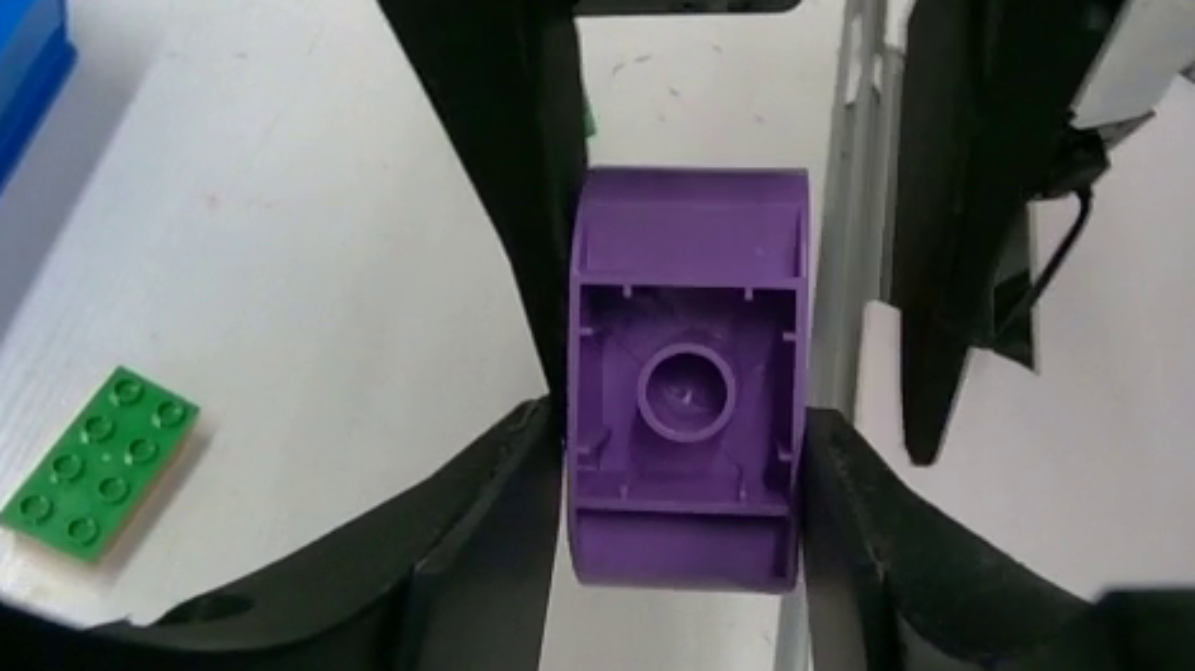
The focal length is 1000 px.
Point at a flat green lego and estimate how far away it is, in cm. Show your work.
Pixel: (95, 461)
Edges: (61, 437), (143, 498)
Apparent size = sqrt((143 - 61)^2 + (498 - 437)^2) = 102 px
True size ≈ 3.4 cm
Depth = focal length * true size / apparent size = 1000 * 3.4 / 102 = 33.3 cm
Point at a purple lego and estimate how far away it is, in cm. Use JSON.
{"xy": [685, 379], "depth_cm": 14.2}
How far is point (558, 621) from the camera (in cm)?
42.6
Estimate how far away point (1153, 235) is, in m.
0.748
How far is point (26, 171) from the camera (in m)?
0.394
